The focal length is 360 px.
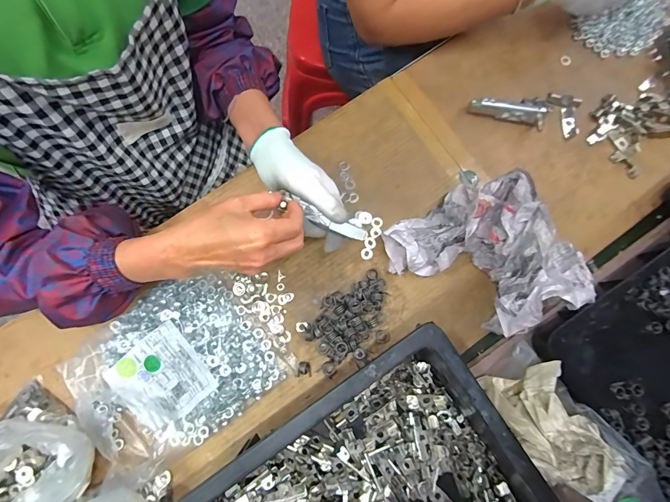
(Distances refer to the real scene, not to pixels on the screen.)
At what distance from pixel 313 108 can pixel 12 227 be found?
0.700 metres

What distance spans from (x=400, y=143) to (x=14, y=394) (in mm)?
572

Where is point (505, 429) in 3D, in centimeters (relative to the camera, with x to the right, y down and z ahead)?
(16.1, 16.8, 33.7)

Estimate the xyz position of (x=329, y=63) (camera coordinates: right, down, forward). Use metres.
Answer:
(-0.011, -0.374, 0.711)

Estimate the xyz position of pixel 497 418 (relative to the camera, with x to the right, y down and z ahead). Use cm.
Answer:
(15.4, 15.9, 33.7)

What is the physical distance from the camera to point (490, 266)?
0.448 meters

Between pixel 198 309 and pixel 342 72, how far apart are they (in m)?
0.536

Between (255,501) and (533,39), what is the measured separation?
27.40 inches

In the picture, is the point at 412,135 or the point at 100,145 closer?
the point at 100,145

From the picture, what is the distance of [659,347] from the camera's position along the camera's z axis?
434 mm

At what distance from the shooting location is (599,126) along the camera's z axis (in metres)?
0.495

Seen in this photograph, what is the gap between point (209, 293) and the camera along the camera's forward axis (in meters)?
0.446

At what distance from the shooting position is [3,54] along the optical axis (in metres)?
0.281

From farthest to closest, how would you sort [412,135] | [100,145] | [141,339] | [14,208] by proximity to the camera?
[412,135], [141,339], [100,145], [14,208]

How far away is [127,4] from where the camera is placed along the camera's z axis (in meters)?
0.326

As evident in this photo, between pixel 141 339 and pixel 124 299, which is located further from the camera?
pixel 141 339

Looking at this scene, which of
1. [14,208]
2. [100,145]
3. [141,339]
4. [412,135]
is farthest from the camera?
[412,135]

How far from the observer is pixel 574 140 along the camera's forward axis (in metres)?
0.494

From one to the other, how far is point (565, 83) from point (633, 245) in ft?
0.797

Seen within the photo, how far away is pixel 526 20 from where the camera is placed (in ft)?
1.700

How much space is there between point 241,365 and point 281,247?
0.176 m

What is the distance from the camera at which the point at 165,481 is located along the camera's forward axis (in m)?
0.413

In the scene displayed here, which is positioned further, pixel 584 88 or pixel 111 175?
pixel 584 88
